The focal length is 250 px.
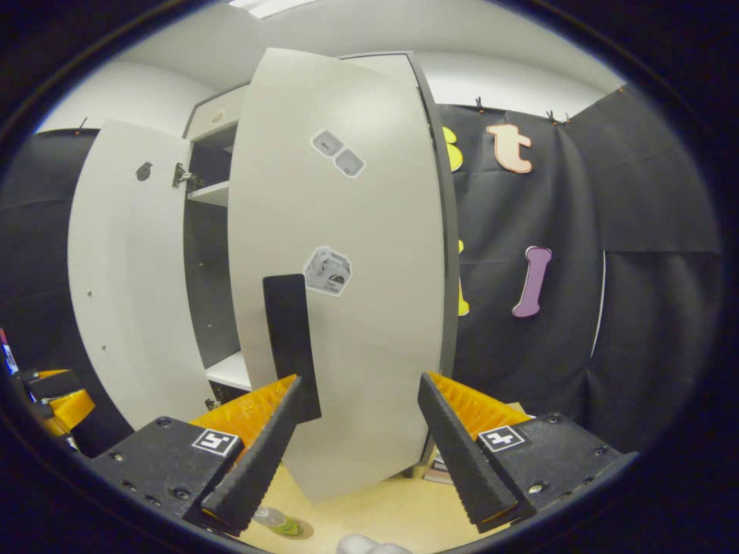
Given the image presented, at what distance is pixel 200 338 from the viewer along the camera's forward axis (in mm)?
429

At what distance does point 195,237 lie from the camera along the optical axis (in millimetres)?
430

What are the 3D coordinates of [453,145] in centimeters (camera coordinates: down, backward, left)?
(-59.1, -80.4, -34.0)

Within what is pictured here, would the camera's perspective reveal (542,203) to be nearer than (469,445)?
No

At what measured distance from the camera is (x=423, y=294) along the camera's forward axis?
30.9cm

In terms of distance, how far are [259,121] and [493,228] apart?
835 mm

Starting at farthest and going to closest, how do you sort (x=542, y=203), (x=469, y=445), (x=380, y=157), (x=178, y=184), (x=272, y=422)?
(x=542, y=203), (x=178, y=184), (x=380, y=157), (x=272, y=422), (x=469, y=445)

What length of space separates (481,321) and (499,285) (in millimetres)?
165

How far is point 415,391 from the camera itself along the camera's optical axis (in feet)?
1.070

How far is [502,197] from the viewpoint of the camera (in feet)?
2.584

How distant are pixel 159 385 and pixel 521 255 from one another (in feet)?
3.693

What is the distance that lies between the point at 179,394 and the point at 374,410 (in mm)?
387

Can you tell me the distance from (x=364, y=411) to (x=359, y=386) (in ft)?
0.181

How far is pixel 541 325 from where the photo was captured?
2.601 ft

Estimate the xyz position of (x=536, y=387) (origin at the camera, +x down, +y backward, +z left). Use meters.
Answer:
(0.549, -0.808, -0.762)

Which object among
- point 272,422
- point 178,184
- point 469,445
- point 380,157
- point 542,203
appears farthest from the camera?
point 542,203

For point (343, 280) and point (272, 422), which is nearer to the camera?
point (272, 422)

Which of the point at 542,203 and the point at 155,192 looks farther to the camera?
the point at 542,203

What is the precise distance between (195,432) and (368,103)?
1.351ft

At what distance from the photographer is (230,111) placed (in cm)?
33.9

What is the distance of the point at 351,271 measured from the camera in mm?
285

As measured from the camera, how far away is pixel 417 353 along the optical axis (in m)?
0.317

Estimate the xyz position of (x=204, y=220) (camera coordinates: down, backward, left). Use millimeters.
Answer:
(-150, -455, 373)
